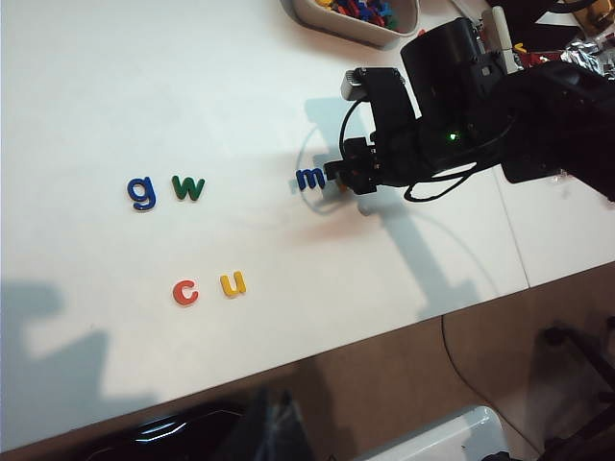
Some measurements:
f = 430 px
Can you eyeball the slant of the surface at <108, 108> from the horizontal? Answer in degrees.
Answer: approximately 0 degrees
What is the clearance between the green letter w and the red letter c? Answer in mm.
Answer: approximately 84 millimetres
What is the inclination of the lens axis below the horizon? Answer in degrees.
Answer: approximately 62 degrees
